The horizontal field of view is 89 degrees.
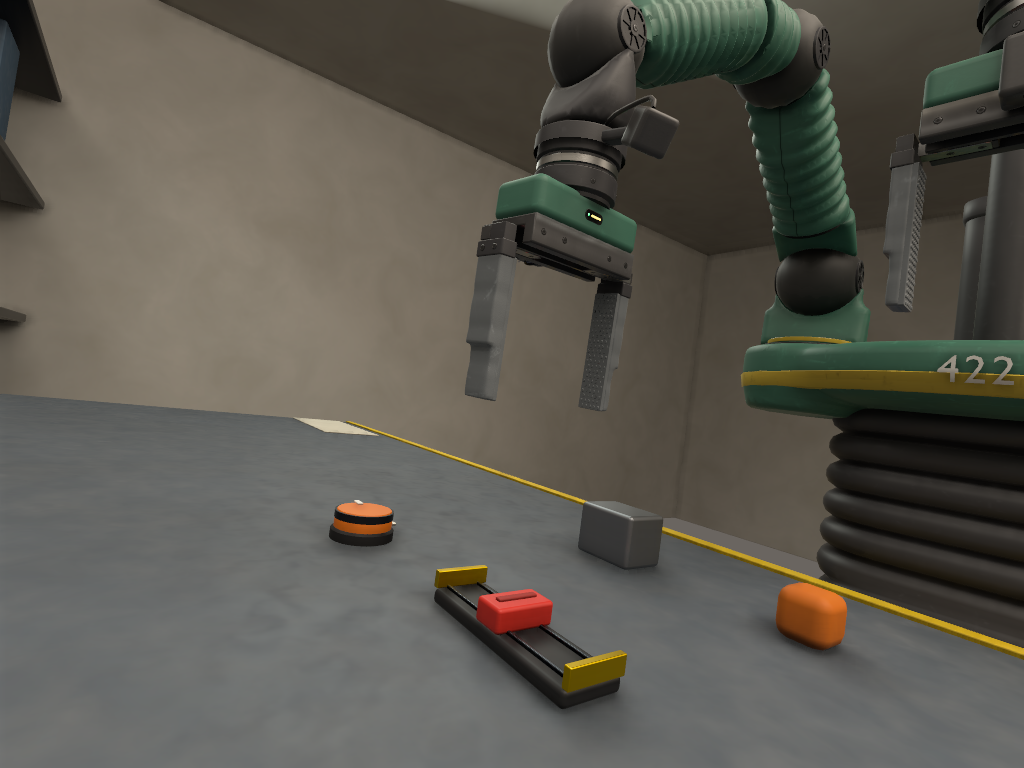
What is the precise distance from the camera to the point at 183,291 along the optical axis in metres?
2.856

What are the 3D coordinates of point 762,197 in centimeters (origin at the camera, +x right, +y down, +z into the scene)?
(197.0, -146.6, 406.5)

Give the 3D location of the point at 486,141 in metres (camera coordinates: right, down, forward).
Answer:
(-0.185, -1.764, 3.761)

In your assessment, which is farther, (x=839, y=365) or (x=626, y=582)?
(x=839, y=365)

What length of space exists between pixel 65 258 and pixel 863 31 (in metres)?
3.909

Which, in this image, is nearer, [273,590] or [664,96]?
[273,590]

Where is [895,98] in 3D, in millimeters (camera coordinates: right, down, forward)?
(2017, -1502, 2719)

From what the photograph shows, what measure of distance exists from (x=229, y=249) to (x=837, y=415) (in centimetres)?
318.7

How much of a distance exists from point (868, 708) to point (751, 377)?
0.465 m

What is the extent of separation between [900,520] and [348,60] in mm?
3467

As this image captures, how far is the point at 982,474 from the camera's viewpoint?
0.562 m

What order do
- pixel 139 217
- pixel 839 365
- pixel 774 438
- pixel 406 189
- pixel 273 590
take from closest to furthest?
pixel 273 590 < pixel 839 365 < pixel 139 217 < pixel 406 189 < pixel 774 438

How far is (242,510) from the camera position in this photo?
24.07 inches

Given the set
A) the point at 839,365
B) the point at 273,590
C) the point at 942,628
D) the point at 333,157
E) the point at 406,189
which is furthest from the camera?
the point at 406,189

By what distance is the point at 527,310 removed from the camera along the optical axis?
4.245 m

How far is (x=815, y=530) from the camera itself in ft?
14.504

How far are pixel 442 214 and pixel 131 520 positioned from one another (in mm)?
3508

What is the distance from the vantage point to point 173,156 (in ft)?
9.176

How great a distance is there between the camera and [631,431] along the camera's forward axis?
5.065 metres

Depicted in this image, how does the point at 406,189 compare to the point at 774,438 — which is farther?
the point at 774,438

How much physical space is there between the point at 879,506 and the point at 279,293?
3.204m

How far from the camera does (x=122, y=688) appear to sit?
0.263 m

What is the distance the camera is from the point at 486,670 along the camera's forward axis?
32.7 cm
